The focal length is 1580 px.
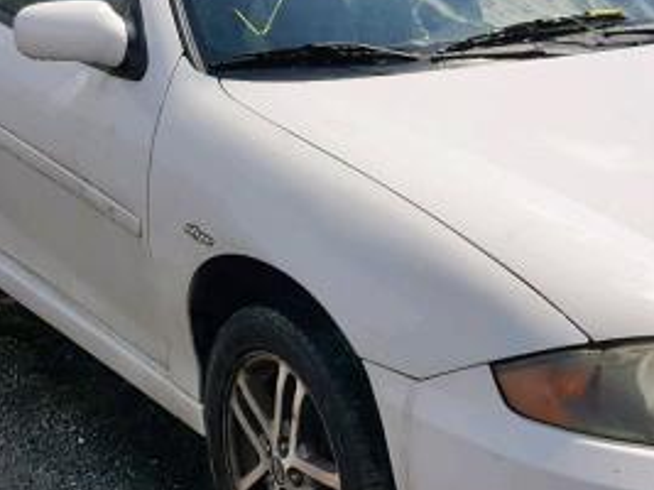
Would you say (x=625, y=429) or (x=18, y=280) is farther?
(x=18, y=280)

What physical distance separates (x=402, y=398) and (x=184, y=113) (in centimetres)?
101

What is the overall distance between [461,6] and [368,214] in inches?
41.7

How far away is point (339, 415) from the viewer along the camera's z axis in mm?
3025

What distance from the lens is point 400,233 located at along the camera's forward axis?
2964mm

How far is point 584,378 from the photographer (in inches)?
105

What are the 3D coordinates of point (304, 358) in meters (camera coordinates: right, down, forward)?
(-0.04, 0.22, 3.10)

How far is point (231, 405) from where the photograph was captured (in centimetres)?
345

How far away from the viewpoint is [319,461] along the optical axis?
10.5ft

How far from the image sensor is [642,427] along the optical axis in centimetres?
263

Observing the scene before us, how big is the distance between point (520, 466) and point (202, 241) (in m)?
1.03

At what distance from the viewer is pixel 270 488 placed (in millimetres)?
3394

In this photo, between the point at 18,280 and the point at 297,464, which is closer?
the point at 297,464

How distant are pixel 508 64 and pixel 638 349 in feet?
3.99

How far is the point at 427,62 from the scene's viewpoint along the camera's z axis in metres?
3.70

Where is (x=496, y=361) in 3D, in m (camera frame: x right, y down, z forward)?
(0.29, 0.20, 2.73)

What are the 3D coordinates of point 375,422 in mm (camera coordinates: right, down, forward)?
(94, 337, 3007)

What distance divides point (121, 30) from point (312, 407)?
1096 millimetres

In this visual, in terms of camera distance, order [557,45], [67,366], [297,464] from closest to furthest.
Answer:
[297,464], [557,45], [67,366]

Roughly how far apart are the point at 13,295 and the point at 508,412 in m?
2.18

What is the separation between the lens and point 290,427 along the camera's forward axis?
10.7 feet

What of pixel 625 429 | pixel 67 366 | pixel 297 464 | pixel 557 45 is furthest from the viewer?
pixel 67 366
